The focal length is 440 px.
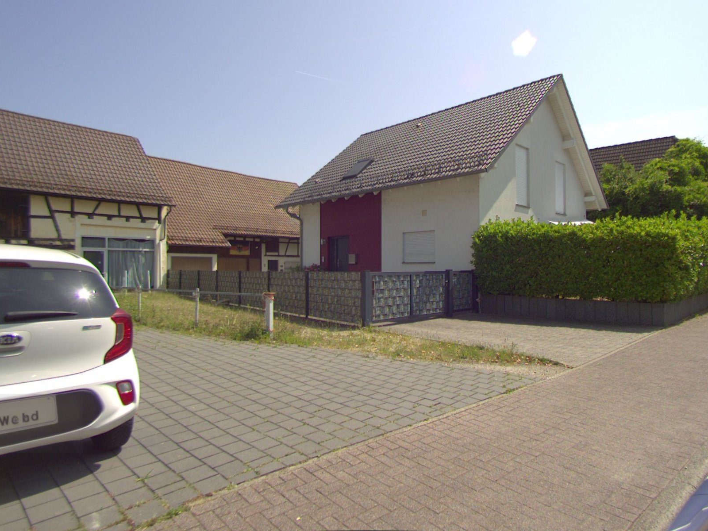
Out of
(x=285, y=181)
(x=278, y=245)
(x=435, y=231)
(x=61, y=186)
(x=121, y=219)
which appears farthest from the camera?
(x=285, y=181)

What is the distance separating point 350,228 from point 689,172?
18344 mm

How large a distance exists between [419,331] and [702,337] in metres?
5.54

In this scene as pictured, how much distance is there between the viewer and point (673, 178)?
2247 cm

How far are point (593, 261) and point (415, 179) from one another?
234 inches

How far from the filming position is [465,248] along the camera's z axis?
14199 millimetres

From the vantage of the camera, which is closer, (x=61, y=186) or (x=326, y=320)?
(x=326, y=320)

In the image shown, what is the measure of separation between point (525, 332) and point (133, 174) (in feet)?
71.3

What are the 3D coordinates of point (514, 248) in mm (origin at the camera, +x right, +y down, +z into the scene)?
(4666, -480, 12558)

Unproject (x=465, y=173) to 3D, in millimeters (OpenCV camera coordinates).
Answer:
(3383, -2690, 13147)

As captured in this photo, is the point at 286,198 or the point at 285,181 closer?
the point at 286,198

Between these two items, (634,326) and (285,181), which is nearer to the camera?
(634,326)

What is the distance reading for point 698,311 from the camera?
41.1 ft

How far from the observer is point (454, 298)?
12.8 metres

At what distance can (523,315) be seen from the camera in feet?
40.6

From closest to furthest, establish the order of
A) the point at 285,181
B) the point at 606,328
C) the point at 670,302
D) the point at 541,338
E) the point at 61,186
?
the point at 541,338
the point at 606,328
the point at 670,302
the point at 61,186
the point at 285,181

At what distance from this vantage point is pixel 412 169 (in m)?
15.5

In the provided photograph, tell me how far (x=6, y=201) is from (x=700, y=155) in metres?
34.3

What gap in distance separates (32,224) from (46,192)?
58.8 inches

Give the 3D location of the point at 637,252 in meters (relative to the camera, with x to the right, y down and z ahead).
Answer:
(6.88, -0.31, 10.41)

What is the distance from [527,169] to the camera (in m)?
16.2

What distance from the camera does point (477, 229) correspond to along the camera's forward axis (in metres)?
13.8

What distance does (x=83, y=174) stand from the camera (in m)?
21.5
